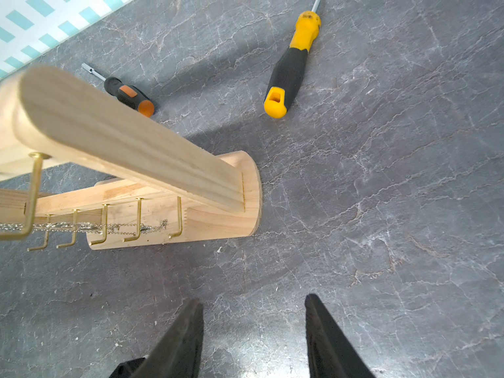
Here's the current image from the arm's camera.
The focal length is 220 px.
Prompt: Next target the orange-handled screwdriver at (128, 94): what gripper-frame move gets the fingertips there in millimeters?
Response: 171 left; 63 up; 259 forward

Prompt: Which ways, and how much each, should the gripper shift so its fingertips land on the yellow-handled screwdriver at (291, 68) in millimeters?
Response: 39 right; 92 up; 200 forward

